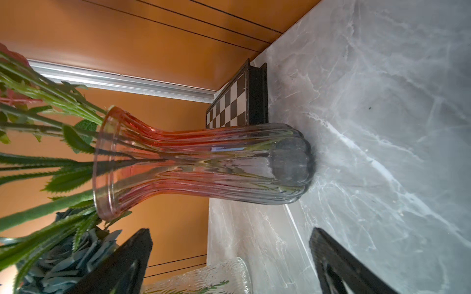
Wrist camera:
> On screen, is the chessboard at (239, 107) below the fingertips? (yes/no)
No.
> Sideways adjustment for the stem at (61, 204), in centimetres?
From here, 12.4 centimetres to the left.
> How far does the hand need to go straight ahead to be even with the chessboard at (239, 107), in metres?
That'd be 0.256 metres.
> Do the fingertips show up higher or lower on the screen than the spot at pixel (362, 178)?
The fingertips are lower in the image.
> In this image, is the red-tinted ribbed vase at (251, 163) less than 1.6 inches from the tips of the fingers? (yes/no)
no
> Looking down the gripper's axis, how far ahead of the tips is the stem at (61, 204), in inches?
Something like 1.0 inches.
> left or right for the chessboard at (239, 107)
My answer: right.
